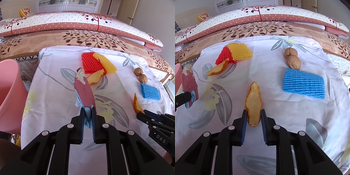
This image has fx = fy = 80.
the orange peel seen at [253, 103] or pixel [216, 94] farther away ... pixel [216, 94]
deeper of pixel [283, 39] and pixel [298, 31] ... pixel [298, 31]
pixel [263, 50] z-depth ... 9.0 inches
